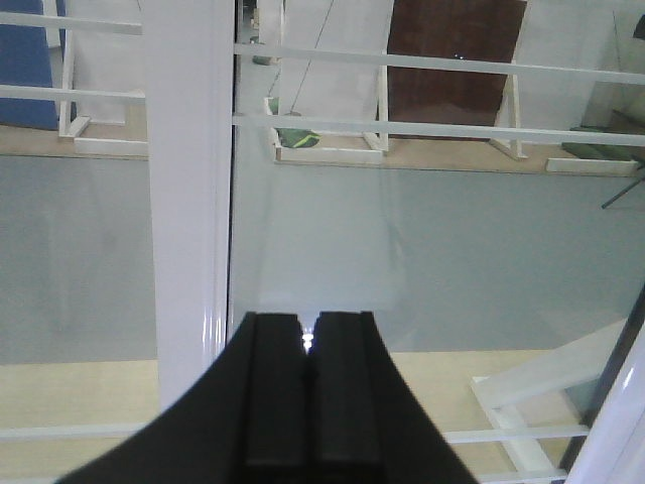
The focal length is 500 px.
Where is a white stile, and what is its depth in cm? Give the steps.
Pixel: (192, 201)
Edges: (150, 204), (229, 204)
Apparent span = 229 - 150 = 79 px
True span ≈ 7.9 cm
Distance from the camera = focal length · true span / apparent span = 500 · 7.9 / 79 = 50.0 cm
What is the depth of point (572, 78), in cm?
51.7
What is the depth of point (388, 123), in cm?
51.6
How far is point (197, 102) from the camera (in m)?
0.46
